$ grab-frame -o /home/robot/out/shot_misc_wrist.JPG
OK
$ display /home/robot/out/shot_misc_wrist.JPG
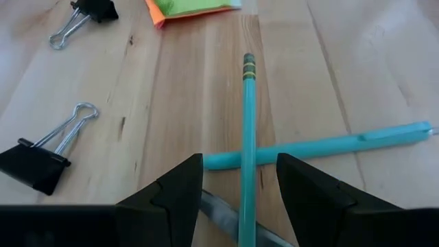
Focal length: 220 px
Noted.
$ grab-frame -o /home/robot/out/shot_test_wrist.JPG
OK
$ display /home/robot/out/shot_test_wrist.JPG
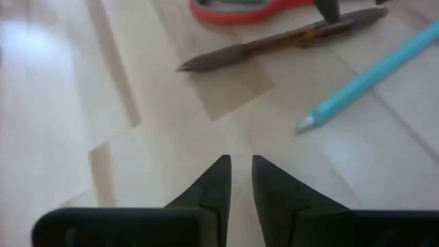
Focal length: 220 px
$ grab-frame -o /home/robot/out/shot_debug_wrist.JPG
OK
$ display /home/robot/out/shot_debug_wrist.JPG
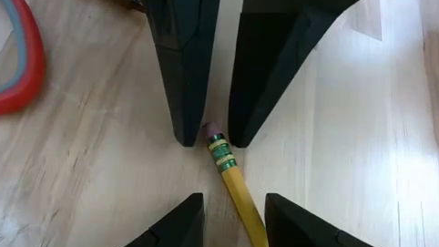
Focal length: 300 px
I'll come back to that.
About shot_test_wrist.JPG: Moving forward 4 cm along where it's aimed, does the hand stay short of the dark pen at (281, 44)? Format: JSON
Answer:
{"answer": true}
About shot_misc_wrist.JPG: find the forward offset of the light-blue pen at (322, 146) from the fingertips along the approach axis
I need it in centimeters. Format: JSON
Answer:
{"answer_cm": 1.5}
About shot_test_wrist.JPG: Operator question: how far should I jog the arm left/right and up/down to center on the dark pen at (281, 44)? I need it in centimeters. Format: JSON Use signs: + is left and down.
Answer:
{"left_cm": -3.2, "down_cm": -5.4}
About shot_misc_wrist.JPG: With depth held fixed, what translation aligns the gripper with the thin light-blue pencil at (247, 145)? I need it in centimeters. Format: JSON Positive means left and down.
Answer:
{"left_cm": -0.4, "down_cm": -0.3}
